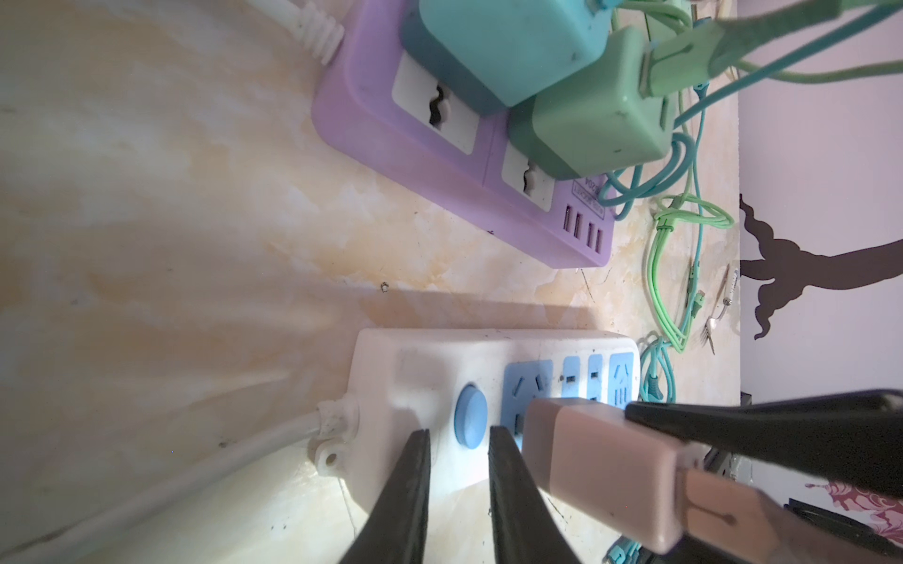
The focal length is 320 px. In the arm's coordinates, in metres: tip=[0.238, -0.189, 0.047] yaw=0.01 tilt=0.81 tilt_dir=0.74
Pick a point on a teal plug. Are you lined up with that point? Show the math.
Teal plug: at (496, 50)
Spot straight below the gripper: (431, 435)
Error right in the picture ≈ 0.002 m
Error up in the picture ≈ 0.107 m
Picture right, in the arm's axes = (cos(yaw), sin(yaw)) = (cos(0.01), sin(0.01)) = (1.000, 0.010)
Picture up, in the arm's axes = (-sin(yaw), cos(yaw)) = (-0.010, 1.000)
Move = error right × picture right + error up × picture up = 0.002 × (1.000, 0.010) + 0.107 × (-0.010, 1.000) = (0.001, 0.107) m
New position = tip + move = (0.238, -0.189) + (0.001, 0.107) = (0.239, -0.082) m
Length of the move = √(0.001² + 0.107²) = 0.107 m
Lined up (within 0.02 m)? 0.107 ≥ 0.02, so no
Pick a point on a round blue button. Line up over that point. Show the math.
Round blue button: at (471, 410)
Spot straight below the gripper: (431, 435)
Error right in the picture ≈ 0.015 m
Error up in the picture ≈ 0.005 m
Picture right, in the arm's axes = (cos(yaw), sin(yaw)) = (cos(0.01), sin(0.01)) = (1.000, 0.010)
Picture up, in the arm's axes = (-sin(yaw), cos(yaw)) = (-0.010, 1.000)
Move = error right × picture right + error up × picture up = 0.015 × (1.000, 0.010) + 0.005 × (-0.010, 1.000) = (0.015, 0.005) m
New position = tip + move = (0.238, -0.189) + (0.015, 0.005) = (0.253, -0.184) m
Length of the move = √(0.015² + 0.005²) = 0.016 m
Lined up before moving (within 0.02 m)? 0.016 < 0.02, so yes
